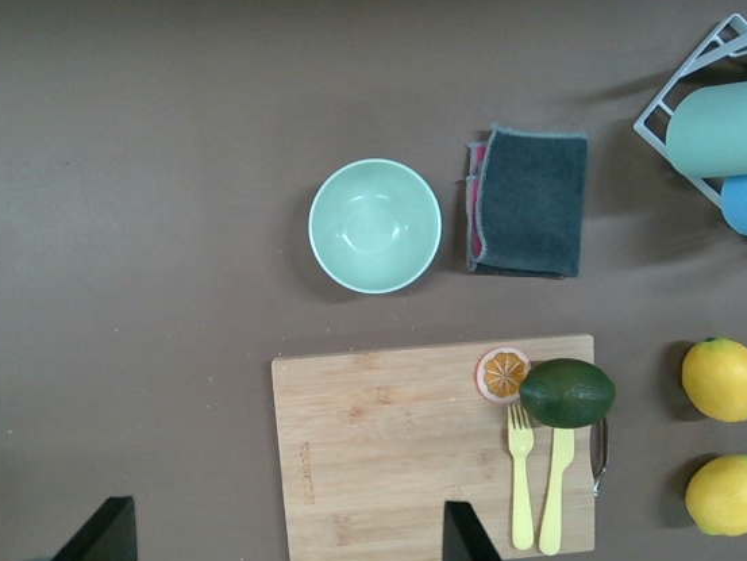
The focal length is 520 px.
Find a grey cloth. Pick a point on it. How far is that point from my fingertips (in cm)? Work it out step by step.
Where the fingertips would meet: pixel (294, 513), depth ≈ 16.4 cm
Grey cloth: pixel (524, 188), depth ≈ 50.5 cm
Forward = object depth − fingertip depth = 50.5 − 16.4 = 34.1 cm
Right of the fingertips ≈ 20.1 cm
Down from the fingertips ≈ -19.0 cm
Straight-line distance = √(forward² + right² + down²) = √(34.1² + 20.1² + (-19.0)²) = 43.9 cm
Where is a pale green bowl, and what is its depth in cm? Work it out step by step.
Location: (374, 225)
Edges: (374, 158), (374, 292)
Apparent size = 292 − 158 = 134 px
Physical size ≈ 12.0 cm
Distance from the camera = focal length × physical size ÷ apparent size = 520 × 12.0 ÷ 134 = 46.6 cm
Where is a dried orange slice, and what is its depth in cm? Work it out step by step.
Location: (504, 367)
Edges: (490, 400), (511, 348)
Apparent size = √((511 − 490)² + (400 − 348)²) = 56 px
Physical size ≈ 5.7 cm
Distance from the camera = focal length × physical size ÷ apparent size = 520 × 5.7 ÷ 56 = 52.9 cm
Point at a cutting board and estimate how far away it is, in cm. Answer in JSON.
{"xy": [389, 434], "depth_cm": 53.4}
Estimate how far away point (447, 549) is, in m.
0.14
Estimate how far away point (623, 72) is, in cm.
51.0
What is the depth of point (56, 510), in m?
0.55
